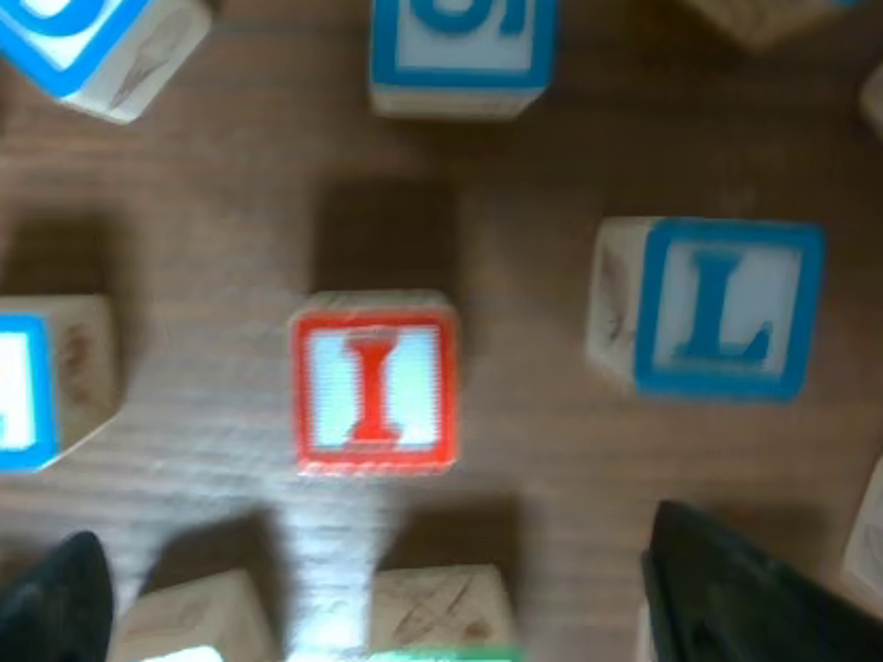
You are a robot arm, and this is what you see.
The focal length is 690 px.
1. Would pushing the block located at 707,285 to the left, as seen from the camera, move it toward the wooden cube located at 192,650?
yes
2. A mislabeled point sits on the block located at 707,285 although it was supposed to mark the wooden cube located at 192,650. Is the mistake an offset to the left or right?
right
